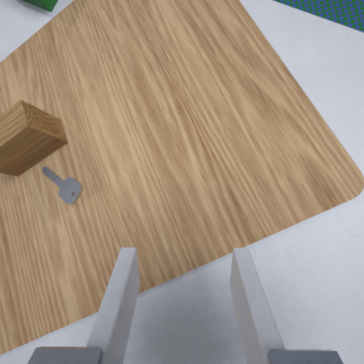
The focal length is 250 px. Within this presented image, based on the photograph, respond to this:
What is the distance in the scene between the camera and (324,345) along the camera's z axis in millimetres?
137

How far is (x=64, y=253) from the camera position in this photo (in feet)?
0.672

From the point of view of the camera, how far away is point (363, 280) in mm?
136

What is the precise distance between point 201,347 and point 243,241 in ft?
0.237

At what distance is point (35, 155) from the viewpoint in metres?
0.219

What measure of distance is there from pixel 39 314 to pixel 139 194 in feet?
0.430

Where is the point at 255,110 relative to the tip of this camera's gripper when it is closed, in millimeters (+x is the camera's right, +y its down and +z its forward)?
(49, -84, 66)

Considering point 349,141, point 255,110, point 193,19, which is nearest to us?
point 349,141

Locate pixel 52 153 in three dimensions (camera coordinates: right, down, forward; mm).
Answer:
(-119, -26, 227)

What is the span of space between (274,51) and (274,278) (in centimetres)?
15.1

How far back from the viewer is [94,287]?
0.624 ft

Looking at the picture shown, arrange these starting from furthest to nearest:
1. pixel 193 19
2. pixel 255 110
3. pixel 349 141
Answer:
pixel 193 19 > pixel 255 110 > pixel 349 141

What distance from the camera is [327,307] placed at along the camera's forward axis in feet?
0.459

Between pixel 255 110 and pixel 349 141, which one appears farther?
pixel 255 110

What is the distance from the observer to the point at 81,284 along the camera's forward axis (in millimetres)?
194

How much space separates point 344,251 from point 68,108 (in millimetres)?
243

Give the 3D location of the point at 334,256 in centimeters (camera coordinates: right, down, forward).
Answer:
(8.7, 4.3, 14.3)

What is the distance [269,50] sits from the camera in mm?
174

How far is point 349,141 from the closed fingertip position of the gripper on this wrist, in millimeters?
124

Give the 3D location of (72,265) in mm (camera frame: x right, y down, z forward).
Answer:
(-89, 68, 200)

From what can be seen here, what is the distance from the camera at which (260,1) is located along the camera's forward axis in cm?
18.4

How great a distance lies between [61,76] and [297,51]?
207mm

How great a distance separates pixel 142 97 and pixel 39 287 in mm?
180
